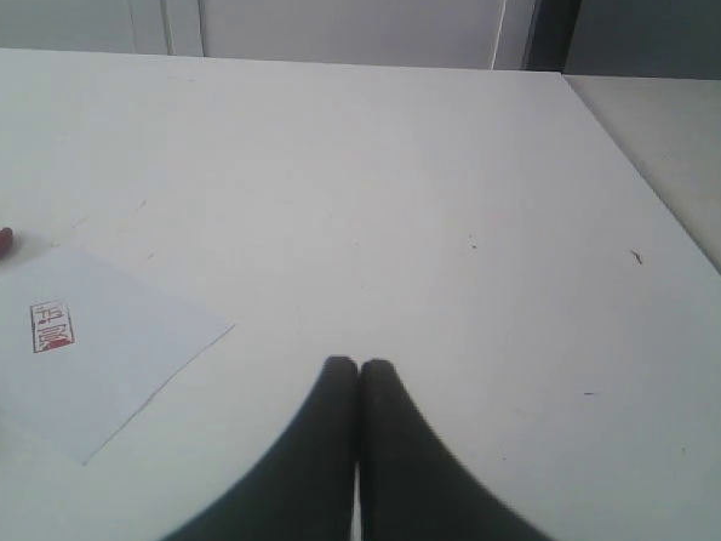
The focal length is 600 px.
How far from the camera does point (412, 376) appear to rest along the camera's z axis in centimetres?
32.7

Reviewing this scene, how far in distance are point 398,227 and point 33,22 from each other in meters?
0.626

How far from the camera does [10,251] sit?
15.79 inches

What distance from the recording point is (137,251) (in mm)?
404

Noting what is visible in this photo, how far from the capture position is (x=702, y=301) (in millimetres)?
379

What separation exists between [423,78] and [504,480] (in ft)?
1.573

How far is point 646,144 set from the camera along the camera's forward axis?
0.555m

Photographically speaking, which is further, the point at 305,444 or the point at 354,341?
the point at 354,341

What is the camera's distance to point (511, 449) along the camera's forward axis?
295 mm

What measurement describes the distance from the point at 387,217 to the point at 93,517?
0.866ft

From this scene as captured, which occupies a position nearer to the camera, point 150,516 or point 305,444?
point 305,444

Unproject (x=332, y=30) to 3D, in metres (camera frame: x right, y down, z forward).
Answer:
(-0.037, -0.314, 0.771)

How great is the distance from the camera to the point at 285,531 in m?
0.063

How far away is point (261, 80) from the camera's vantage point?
63.3 centimetres

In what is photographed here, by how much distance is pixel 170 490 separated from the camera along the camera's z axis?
0.903ft

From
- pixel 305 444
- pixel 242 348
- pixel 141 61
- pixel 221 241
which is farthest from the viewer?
pixel 141 61

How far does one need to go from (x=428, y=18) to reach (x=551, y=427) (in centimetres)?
61.3

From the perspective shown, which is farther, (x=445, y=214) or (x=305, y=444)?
(x=445, y=214)

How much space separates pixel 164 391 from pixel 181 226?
0.147 metres

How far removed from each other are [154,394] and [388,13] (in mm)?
612

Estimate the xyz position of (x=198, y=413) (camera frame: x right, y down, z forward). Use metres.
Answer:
(-0.082, 0.072, 0.307)

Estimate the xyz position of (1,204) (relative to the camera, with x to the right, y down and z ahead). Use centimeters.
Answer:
(-26.4, -4.9, 44.2)

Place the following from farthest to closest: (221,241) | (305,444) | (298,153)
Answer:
(298,153) > (221,241) > (305,444)
